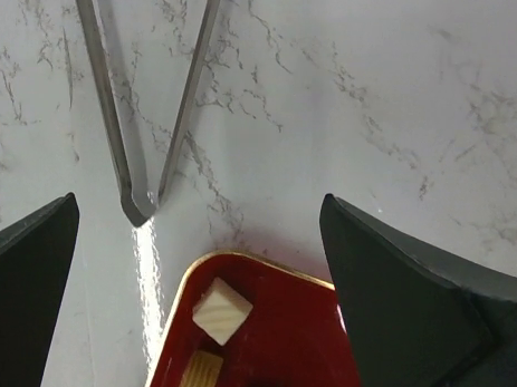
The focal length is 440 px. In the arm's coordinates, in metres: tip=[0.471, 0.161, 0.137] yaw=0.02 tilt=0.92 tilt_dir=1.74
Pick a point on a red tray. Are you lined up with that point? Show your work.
Red tray: at (289, 350)
Going straight down, the gripper lands at: (234, 190)
Gap right in the image ≈ 0.031 m
Gap up in the image ≈ -0.093 m
Image right, in the arm's axes = (cos(yaw), sin(yaw)) = (cos(0.02), sin(0.02)) = (1.000, 0.020)
Image up, in the arm's axes = (-sin(yaw), cos(yaw)) = (-0.020, 1.000)
Move = gap right × image right + gap up × image up = 0.031 × (1.000, 0.020) + (-0.093) × (-0.020, 1.000) = (0.033, -0.092) m
Target = tip + move = (0.471, 0.161) + (0.033, -0.092) = (0.504, 0.069) m
Distance to move = √(0.033² + (-0.092)²) = 0.098 m
Lined up (within 0.02 m)? 0.098 ≥ 0.02, so no
